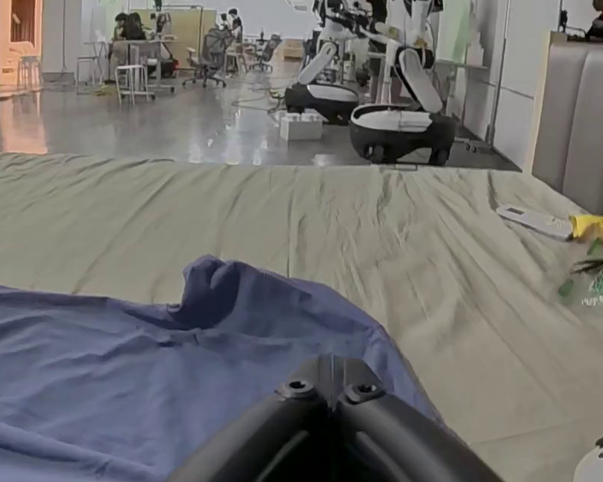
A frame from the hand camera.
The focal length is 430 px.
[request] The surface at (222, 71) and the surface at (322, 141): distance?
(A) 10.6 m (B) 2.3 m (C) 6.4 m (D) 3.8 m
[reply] D
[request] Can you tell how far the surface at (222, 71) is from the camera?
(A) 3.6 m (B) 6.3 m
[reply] B
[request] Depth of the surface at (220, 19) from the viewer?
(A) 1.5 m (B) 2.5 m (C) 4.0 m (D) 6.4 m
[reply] D
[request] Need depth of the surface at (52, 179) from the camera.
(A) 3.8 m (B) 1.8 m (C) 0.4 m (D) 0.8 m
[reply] D
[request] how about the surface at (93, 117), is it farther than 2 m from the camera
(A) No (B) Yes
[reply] B
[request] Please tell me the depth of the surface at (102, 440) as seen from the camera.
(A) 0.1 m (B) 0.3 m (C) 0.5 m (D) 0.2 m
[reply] B
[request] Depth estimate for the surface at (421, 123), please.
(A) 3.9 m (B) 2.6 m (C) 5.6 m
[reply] B
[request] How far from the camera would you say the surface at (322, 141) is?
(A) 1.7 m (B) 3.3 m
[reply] B
